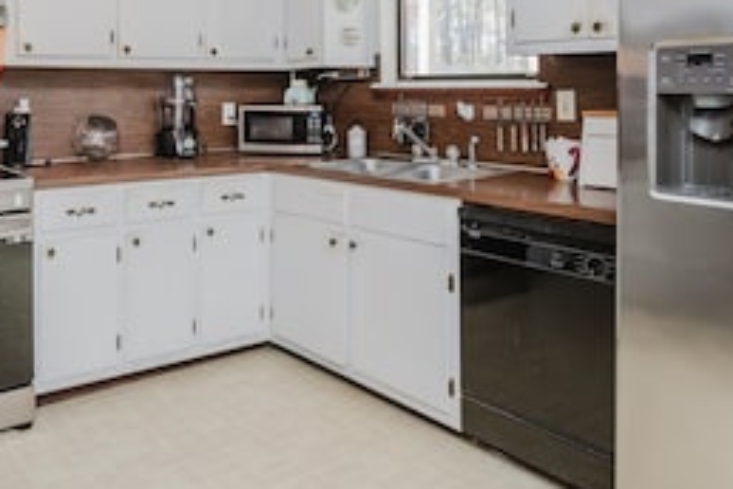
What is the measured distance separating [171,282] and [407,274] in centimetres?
108

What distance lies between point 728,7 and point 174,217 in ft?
7.50

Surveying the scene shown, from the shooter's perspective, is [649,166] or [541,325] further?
[541,325]

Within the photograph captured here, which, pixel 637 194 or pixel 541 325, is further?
pixel 541 325

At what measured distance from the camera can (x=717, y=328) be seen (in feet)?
6.32

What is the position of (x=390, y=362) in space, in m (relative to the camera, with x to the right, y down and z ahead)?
(0.07, 0.44, 3.10)

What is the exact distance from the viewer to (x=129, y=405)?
3.08 meters

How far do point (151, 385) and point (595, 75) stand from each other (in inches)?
89.2

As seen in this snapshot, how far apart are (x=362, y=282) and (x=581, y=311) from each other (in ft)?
3.23

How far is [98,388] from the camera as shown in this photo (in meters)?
3.21

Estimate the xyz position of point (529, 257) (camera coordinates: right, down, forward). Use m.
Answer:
(0.50, 0.01, 2.51)

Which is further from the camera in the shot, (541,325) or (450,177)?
(450,177)

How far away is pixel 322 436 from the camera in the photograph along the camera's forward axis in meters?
2.92

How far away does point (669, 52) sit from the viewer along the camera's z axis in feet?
6.16

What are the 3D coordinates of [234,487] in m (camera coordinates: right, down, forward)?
(-0.46, 0.77, 2.55)

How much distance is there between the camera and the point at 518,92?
3238mm

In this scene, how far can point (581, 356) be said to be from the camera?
8.08 ft

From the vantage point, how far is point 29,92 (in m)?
3.29

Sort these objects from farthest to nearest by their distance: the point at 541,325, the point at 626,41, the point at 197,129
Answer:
the point at 197,129, the point at 541,325, the point at 626,41

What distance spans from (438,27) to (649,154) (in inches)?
76.7

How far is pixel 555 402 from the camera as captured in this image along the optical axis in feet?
8.49

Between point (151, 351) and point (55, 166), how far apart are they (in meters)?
0.99

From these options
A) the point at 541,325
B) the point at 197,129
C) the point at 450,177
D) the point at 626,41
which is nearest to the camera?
the point at 626,41
